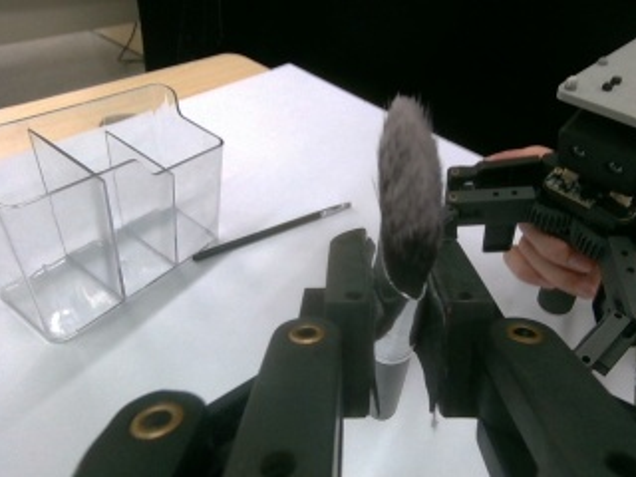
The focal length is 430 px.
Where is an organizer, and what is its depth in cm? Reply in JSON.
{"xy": [82, 183], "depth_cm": 19.5}
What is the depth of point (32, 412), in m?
0.212
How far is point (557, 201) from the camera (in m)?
0.227
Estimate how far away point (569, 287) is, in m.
0.253
